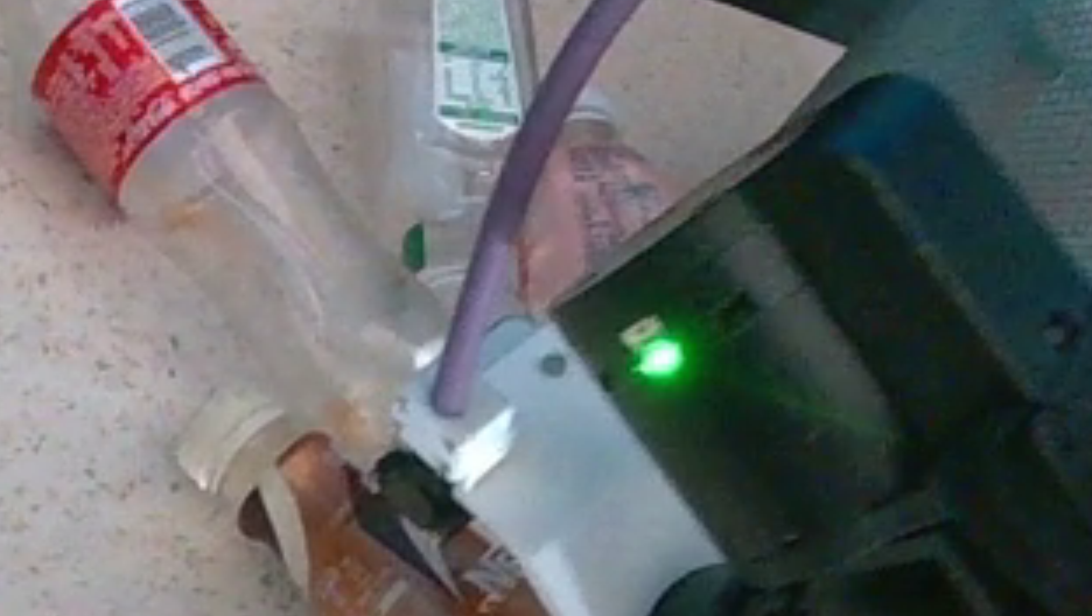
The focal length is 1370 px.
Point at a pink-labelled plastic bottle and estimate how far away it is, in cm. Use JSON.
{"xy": [145, 85], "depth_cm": 40.4}
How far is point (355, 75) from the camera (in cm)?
53.9
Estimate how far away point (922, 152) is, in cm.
19.4
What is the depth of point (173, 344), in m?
0.434
